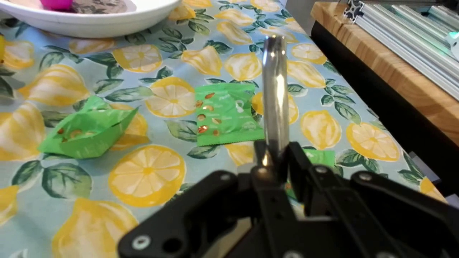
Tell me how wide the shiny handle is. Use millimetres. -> 15 millimeters
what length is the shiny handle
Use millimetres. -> 78 millimeters
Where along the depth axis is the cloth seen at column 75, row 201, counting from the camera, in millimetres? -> 251 millimeters
